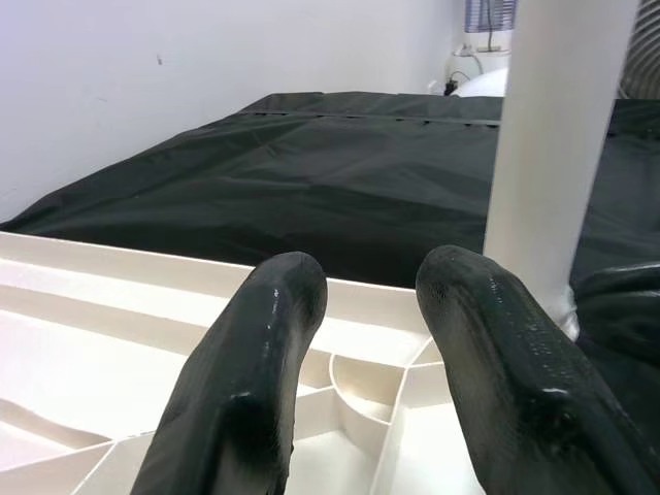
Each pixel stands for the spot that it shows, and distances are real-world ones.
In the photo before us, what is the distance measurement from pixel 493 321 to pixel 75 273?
0.314 metres

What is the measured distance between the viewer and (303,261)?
9.3cm

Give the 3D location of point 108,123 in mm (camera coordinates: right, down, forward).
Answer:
(-271, -151, 492)

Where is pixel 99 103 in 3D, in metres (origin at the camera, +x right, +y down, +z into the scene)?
(-0.274, -0.170, 0.478)

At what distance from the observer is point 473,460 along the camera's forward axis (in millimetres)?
73

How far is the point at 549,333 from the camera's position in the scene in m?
0.062

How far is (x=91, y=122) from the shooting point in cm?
47.3

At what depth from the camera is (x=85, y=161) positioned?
474 millimetres

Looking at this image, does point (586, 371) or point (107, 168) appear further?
point (107, 168)

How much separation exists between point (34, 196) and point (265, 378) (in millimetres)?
492

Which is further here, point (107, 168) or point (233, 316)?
point (107, 168)

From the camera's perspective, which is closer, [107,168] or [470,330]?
[470,330]

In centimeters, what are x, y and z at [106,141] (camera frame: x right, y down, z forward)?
(-27.4, -12.9, 49.3)

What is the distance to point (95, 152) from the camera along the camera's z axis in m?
0.484

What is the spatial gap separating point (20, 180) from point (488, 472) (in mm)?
507

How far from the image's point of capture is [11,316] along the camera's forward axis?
0.274 metres

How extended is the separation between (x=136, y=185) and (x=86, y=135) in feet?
0.289

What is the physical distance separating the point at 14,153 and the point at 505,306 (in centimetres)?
50.1

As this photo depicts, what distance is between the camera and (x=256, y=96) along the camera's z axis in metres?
0.698

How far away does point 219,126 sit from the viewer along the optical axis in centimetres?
59.2
